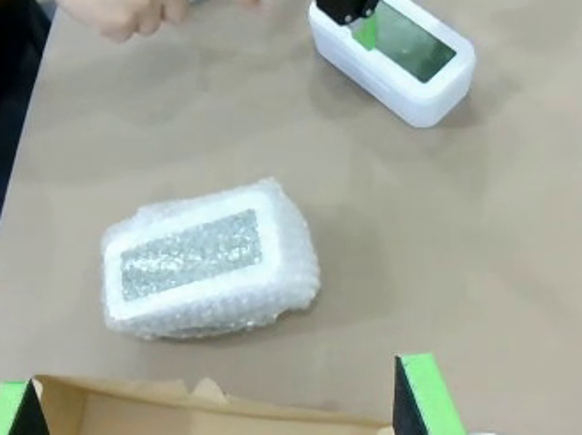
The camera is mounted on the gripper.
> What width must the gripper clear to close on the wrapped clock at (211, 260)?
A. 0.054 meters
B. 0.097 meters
B
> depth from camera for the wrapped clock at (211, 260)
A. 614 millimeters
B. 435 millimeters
B
